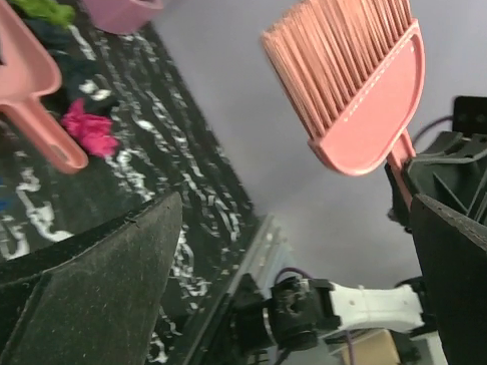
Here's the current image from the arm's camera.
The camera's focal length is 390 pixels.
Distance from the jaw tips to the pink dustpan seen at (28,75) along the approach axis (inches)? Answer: 9.0
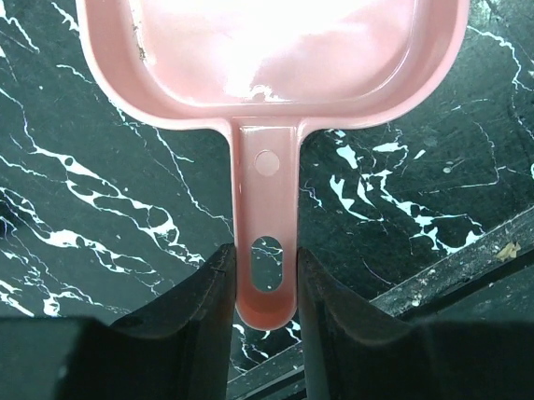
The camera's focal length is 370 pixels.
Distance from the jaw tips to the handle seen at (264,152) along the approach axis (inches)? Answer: 0.8
